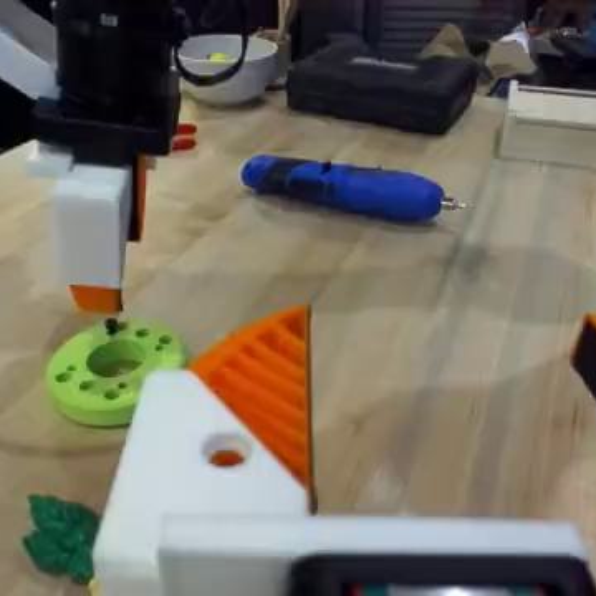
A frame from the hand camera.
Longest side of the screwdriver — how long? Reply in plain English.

Around 22.9 centimetres long.

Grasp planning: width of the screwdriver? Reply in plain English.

Best guess: 4.6 centimetres.

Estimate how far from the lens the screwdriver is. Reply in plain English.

58.4 centimetres or so.

